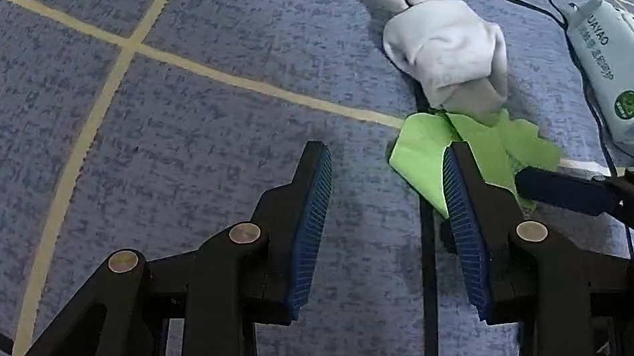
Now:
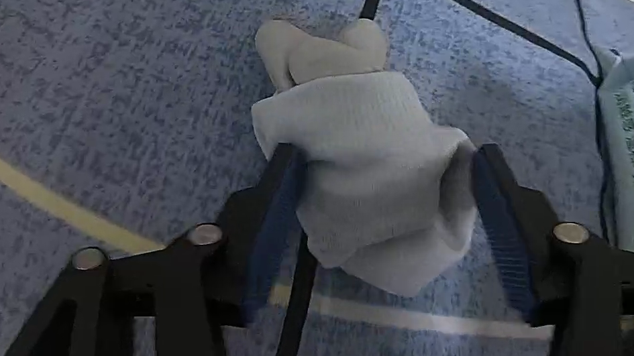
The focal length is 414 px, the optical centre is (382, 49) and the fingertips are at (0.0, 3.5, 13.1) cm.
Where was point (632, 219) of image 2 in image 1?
[608, 96]
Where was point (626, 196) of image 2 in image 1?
[601, 85]
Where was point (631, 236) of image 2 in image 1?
[610, 106]
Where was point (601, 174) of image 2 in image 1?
[579, 75]
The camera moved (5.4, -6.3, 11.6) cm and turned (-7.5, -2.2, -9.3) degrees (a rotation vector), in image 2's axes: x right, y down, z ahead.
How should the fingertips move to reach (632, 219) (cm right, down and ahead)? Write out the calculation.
Same point in image 1: (608, 96)
Lens distortion: too large to triangulate
Depth by eye ~ 18.4 cm
Right of the camera ~ 13.9 cm
Down from the camera ~ 9.4 cm
Offset = (right, down, depth) - fingertips = (13.9, 9.4, 18.4) - (0.0, 3.5, 13.1) = (13.9, 5.9, 5.3) cm
Between the fingers? no
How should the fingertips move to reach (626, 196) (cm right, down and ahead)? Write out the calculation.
Same point in image 1: (601, 85)
Lens distortion: too large to triangulate
Depth by eye ~ 19.5 cm
Right of the camera ~ 13.9 cm
Down from the camera ~ 8.4 cm
Offset = (right, down, depth) - fingertips = (13.9, 8.4, 19.5) - (0.0, 3.5, 13.1) = (13.9, 4.9, 6.4) cm
Between the fingers? no
